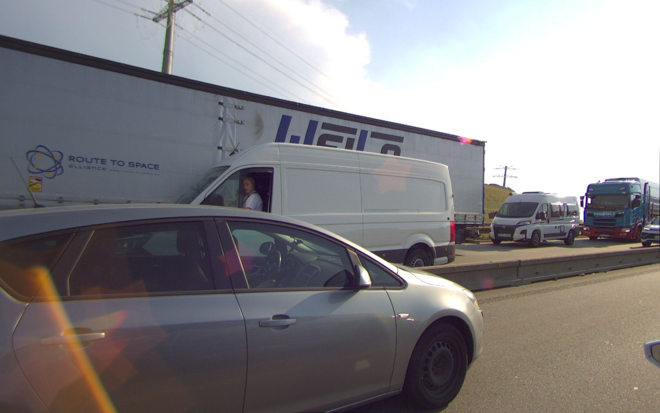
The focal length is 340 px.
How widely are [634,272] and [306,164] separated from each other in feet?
29.3

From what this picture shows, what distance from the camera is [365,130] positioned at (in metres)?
9.51

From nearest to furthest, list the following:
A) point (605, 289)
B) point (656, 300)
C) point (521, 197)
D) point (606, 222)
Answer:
1. point (656, 300)
2. point (605, 289)
3. point (521, 197)
4. point (606, 222)

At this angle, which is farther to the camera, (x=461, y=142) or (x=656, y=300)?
(x=461, y=142)

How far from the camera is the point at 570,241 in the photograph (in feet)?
57.9

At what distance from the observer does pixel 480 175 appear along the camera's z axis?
12175 mm

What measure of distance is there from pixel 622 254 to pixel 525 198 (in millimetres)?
6362

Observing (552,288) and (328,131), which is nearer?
(552,288)

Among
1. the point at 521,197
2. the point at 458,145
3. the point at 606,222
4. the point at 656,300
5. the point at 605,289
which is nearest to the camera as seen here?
the point at 656,300

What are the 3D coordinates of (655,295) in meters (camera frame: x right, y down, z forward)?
(6.01, 1.54, 6.30)

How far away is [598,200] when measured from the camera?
865 inches

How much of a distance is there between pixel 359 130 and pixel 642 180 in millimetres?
21937

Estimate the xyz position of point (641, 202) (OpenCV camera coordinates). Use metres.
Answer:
(19.24, -0.36, 21.04)

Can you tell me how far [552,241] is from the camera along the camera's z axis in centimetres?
1747

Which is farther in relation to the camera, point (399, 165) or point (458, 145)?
point (458, 145)

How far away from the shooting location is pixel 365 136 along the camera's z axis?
9.51 meters

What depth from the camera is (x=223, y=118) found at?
7.42 m

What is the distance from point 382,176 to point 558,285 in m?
4.19

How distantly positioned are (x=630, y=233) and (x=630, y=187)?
2.65m

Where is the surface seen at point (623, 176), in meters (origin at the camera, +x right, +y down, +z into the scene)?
(18.79, -2.04, 21.87)

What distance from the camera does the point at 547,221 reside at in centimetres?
1617

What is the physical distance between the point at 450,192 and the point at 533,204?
10.5 m

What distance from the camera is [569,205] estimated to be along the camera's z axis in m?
18.1
